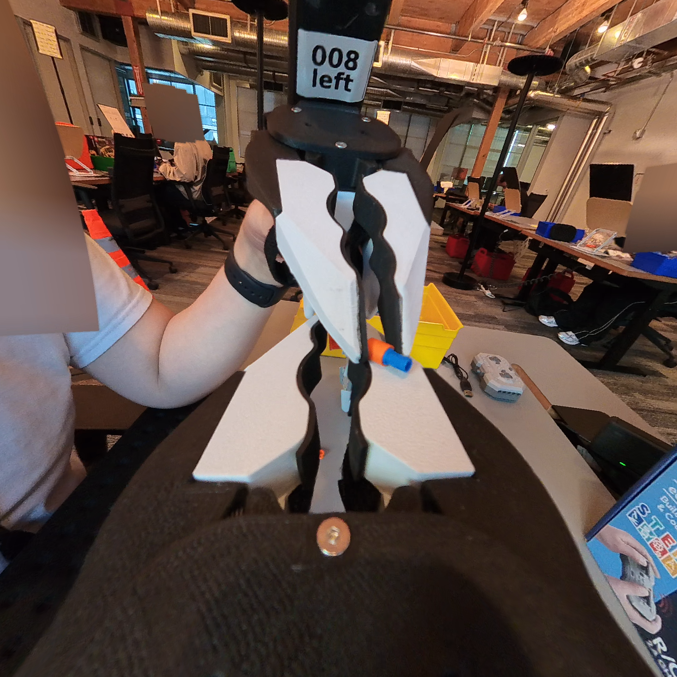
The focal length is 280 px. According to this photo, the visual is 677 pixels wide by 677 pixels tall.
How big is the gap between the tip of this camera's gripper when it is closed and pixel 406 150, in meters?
0.101

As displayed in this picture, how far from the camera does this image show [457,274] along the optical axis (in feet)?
11.022

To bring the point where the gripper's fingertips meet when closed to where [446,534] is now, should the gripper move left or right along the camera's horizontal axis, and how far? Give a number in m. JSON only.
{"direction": "right", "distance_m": 0.021}

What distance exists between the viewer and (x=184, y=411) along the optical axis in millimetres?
354

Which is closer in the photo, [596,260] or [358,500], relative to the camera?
[358,500]

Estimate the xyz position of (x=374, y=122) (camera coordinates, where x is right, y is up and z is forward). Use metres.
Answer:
(0.021, 0.126, 0.166)

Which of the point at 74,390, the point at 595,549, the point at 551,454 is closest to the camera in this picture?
the point at 595,549

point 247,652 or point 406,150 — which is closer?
point 247,652

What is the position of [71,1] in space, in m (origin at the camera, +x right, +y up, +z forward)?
(-4.387, 5.540, 4.666)

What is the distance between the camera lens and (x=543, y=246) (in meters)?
2.463

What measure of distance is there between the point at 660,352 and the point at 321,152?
3.601 m

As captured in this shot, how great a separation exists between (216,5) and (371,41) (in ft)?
24.599

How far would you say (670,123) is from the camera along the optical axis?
4264 millimetres

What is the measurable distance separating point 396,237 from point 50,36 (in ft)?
21.289

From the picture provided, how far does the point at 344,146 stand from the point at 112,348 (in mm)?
305

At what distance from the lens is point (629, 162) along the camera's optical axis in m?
4.826

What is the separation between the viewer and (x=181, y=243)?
10.595 feet

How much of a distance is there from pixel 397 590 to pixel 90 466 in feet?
2.073

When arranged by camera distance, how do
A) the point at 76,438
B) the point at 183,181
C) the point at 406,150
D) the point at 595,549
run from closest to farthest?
1. the point at 406,150
2. the point at 595,549
3. the point at 76,438
4. the point at 183,181

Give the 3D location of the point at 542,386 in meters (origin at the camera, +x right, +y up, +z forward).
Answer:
(0.389, -0.091, 0.541)

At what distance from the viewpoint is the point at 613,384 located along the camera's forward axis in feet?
6.271

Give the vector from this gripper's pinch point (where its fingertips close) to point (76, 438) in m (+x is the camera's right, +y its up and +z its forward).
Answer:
(-0.418, -0.173, 0.302)

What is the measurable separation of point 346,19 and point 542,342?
2.543 feet

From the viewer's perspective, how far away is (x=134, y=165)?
1.904 metres

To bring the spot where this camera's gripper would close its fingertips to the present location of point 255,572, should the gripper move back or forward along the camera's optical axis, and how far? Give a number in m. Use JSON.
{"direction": "back", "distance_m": 0.107}

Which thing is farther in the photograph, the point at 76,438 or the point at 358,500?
the point at 76,438

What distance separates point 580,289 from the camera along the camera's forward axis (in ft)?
11.902
